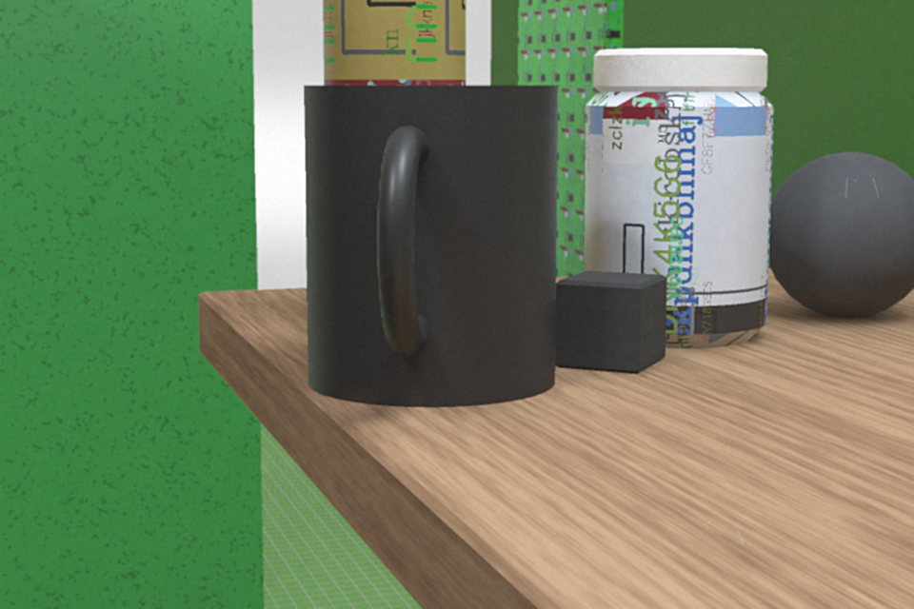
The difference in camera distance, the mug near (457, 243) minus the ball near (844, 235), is -14 cm.
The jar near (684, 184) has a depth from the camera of 52 cm.
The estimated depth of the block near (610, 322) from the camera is 49 cm.
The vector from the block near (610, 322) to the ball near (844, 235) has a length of 13 cm.
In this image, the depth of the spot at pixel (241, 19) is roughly 200 cm.
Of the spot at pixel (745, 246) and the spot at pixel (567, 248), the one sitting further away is the spot at pixel (567, 248).
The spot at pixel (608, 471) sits 37 cm from the camera.
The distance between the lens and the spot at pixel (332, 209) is 44 cm.
